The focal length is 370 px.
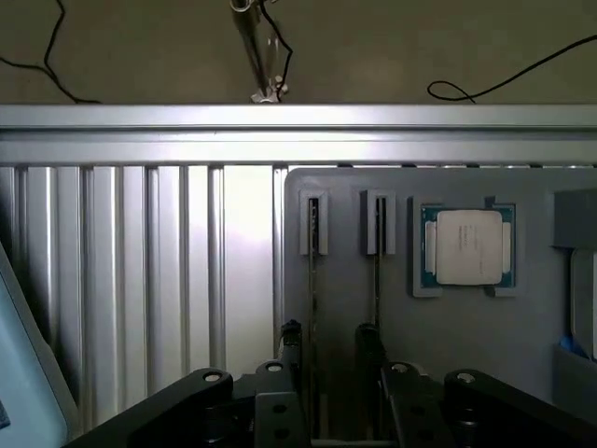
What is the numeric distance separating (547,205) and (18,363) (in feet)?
1.002

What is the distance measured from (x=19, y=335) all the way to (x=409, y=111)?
0.823 ft

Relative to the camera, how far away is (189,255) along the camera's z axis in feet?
0.743

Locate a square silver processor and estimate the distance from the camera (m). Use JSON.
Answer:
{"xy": [464, 247], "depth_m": 0.204}

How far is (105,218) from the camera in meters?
0.225

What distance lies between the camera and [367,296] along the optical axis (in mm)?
218

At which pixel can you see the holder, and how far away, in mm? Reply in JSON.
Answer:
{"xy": [345, 196], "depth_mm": 219}

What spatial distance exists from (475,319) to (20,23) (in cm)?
142.5

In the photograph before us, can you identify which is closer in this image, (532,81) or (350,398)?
(350,398)

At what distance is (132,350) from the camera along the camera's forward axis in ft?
0.739

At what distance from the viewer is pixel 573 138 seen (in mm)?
229

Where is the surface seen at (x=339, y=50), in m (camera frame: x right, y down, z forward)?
(0.122, -0.526, 1.083)

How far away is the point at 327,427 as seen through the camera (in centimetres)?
21.7

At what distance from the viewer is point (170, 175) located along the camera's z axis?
225mm

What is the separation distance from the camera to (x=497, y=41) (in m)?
1.095

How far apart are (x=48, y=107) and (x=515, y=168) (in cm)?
28.6

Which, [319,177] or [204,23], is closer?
[319,177]

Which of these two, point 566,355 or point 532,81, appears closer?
point 566,355

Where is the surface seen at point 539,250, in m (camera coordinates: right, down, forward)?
(0.145, 0.013, 0.218)
